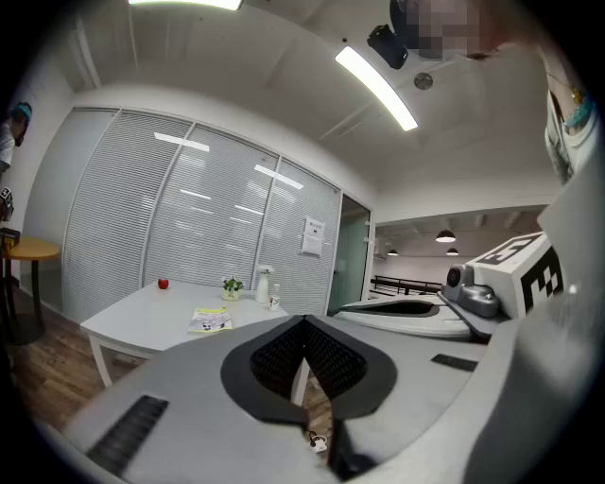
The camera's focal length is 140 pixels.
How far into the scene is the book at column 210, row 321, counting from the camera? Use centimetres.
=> 55.6 cm
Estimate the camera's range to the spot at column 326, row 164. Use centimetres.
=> 214.3 cm
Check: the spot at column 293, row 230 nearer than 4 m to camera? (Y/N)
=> Y
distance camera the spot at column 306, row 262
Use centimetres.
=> 187.5 cm
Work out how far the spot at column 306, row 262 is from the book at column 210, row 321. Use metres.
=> 1.410 m
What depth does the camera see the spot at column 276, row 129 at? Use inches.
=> 66.5 in
